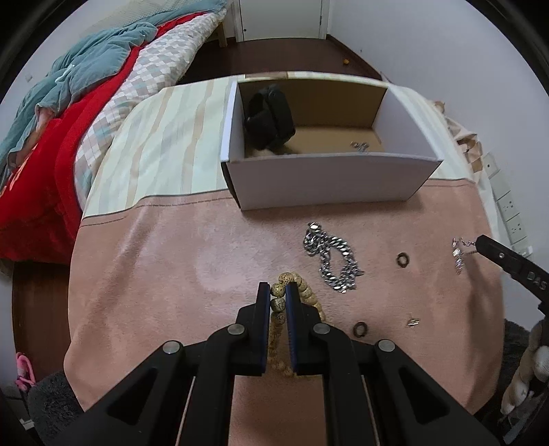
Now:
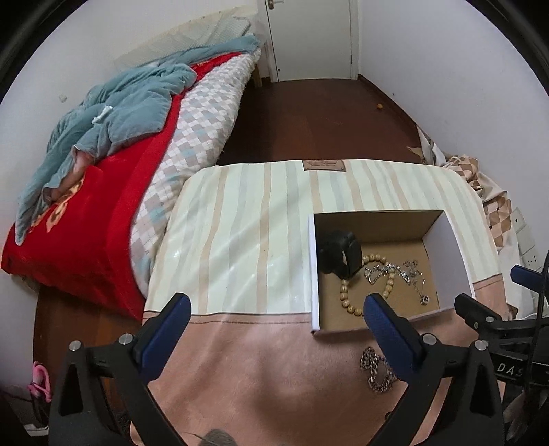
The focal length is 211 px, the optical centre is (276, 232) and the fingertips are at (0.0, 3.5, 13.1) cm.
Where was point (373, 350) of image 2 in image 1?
[319, 226]
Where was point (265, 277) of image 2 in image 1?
[193, 159]
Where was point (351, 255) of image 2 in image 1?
[277, 110]
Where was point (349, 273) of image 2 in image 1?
[278, 134]
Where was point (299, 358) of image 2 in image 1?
[225, 239]
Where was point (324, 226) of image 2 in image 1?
[249, 91]
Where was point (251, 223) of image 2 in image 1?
[187, 119]
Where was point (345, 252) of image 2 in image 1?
[267, 102]
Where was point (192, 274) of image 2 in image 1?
[124, 172]
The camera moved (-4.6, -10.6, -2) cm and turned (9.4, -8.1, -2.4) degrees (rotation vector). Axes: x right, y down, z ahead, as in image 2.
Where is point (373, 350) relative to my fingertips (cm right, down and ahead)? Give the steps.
Same point in image 1: (319, 226)
Lens distortion: too large to triangulate
Estimated depth ≈ 19.6 cm
Right of the camera ≈ 11.1 cm
Down from the camera ≈ 13.5 cm
From the fingertips = (right, down, depth) - fingertips = (11.1, 13.5, 19.6) - (0.0, 3.5, 13.1) = (11.1, 10.0, 6.5) cm
Between the fingers? no
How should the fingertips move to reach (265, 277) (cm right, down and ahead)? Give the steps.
Same point in image 1: (193, 159)
Lens distortion: too large to triangulate
Estimated depth ≈ 26.0 cm
Right of the camera ≈ -1.4 cm
Down from the camera ≈ 5.7 cm
From the fingertips = (right, down, depth) - fingertips = (-1.4, 5.7, 26.0) - (0.0, 3.5, 13.1) = (-1.4, 2.2, 12.9) cm
Between the fingers? no
